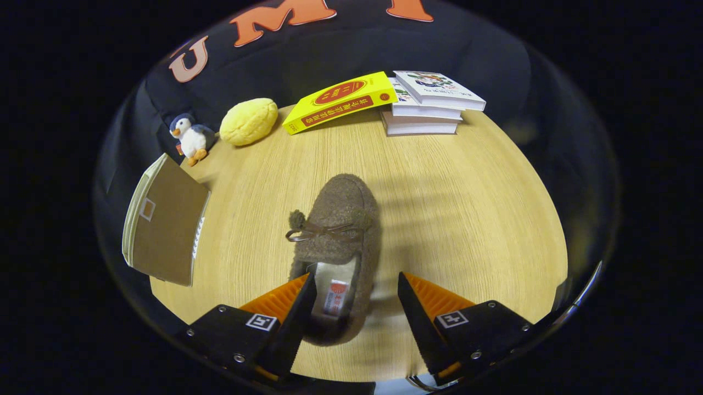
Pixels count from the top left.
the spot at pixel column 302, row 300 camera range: 10.3 cm.
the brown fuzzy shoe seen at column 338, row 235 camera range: 16.4 cm.
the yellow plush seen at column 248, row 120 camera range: 32.4 cm.
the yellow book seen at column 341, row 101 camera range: 29.5 cm.
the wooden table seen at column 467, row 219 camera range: 22.1 cm.
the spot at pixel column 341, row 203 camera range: 18.9 cm.
